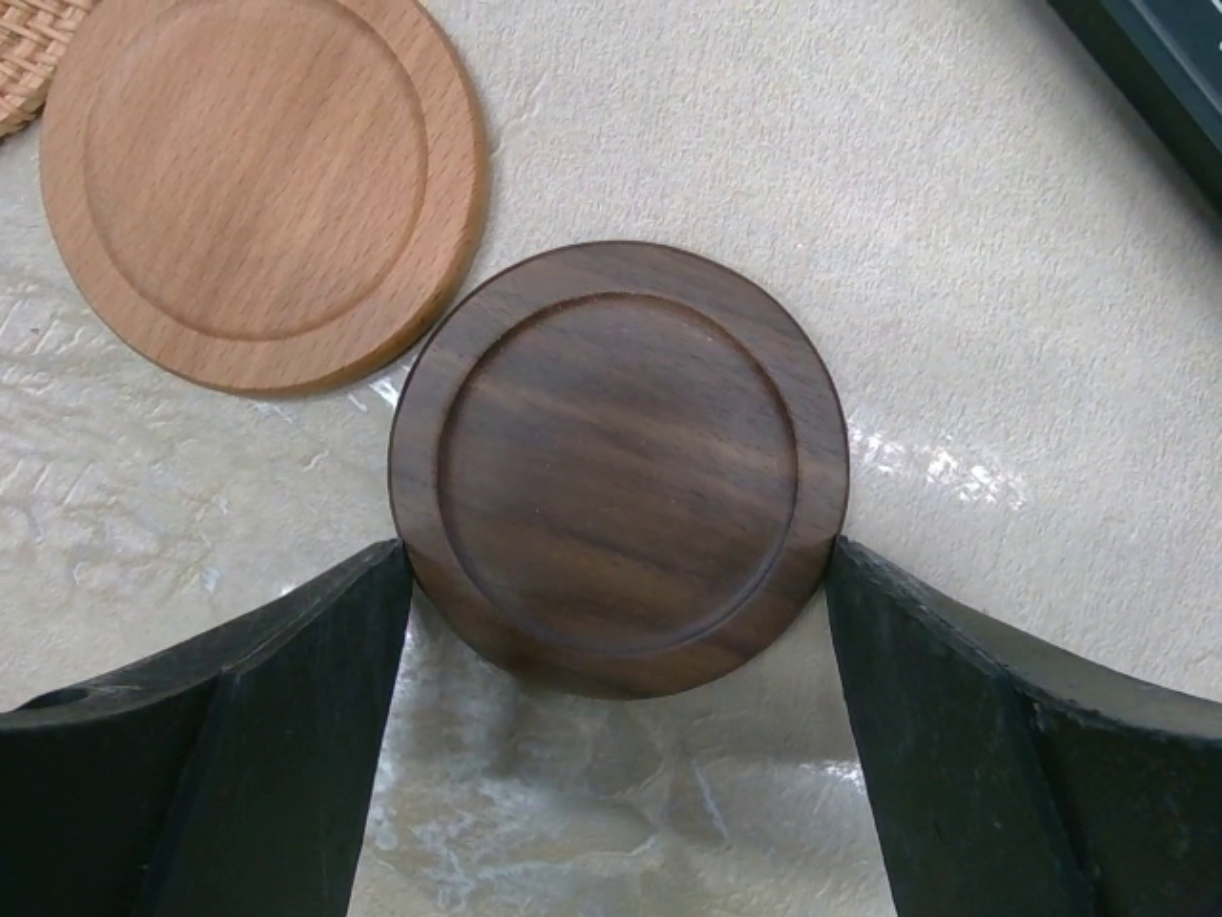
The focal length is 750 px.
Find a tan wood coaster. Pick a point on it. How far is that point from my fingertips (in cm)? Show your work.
Where the fingertips would meet: at (619, 560), depth ≈ 14.9 cm
Tan wood coaster: at (266, 184), depth ≈ 14.8 cm
Forward = object depth - fingertip depth = 14.8 - 14.9 = -0.1 cm
Right of the fingertips ≈ -7.0 cm
Down from the fingertips ≈ -7.5 cm
Distance = sqrt(forward^2 + right^2 + down^2) = sqrt((-0.1)^2 + (-7.0)^2 + (-7.5)^2) = 10.3 cm
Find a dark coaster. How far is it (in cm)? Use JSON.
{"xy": [617, 490], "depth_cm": 14.7}
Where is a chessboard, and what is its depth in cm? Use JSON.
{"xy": [1167, 58], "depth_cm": 12.6}
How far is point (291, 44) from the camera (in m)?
0.147
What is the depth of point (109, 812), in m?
0.062
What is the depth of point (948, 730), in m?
0.094
